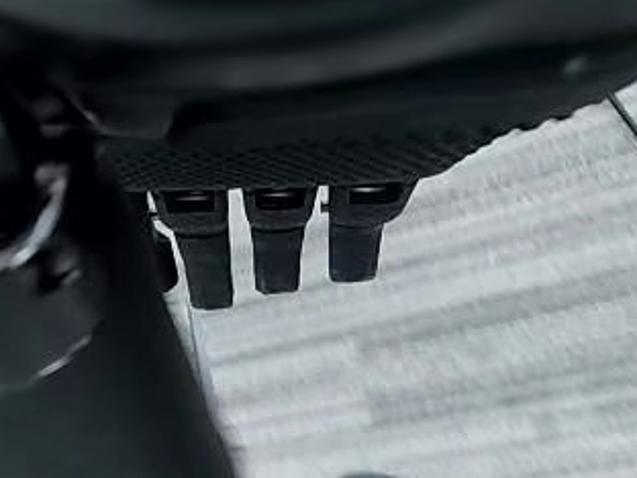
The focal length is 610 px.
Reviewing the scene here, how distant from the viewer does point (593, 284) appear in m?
0.61

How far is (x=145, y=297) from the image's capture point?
73 millimetres

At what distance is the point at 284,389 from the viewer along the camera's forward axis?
622 millimetres

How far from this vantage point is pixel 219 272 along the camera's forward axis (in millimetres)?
148

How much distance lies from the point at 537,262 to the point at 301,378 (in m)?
0.24

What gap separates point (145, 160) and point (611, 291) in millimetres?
598

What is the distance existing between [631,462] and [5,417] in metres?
0.61

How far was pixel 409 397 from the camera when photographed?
23.66 inches

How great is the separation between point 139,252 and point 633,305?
0.60 meters

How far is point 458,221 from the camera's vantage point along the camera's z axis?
63.8cm

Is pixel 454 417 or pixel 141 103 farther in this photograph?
pixel 454 417

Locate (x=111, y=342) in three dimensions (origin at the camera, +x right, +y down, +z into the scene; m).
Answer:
(-0.024, 0.012, 0.068)

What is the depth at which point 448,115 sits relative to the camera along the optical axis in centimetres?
7.1

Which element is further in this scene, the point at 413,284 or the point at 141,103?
the point at 413,284

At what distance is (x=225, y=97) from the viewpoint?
0.206 feet

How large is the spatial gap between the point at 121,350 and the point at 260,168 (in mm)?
29

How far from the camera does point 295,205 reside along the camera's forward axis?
11.8cm

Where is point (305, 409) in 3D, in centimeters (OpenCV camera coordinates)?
(-1.2, 17.1, 61.3)

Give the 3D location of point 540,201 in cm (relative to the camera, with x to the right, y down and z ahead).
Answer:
(19.8, -3.0, 63.1)

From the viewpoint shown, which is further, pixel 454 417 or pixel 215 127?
pixel 454 417

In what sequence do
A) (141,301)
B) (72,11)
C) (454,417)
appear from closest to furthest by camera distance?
(72,11), (141,301), (454,417)

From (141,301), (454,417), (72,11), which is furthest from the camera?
(454,417)
